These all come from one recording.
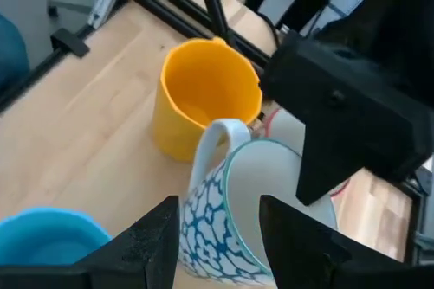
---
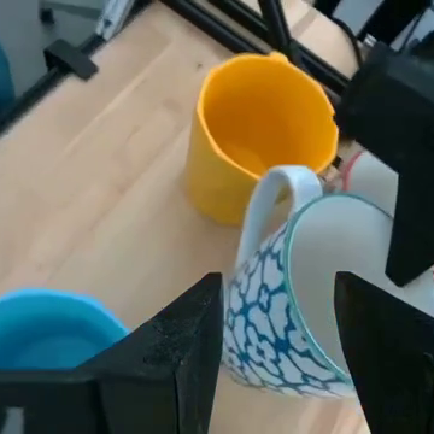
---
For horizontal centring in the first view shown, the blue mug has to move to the right.
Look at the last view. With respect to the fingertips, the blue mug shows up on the left side of the frame.
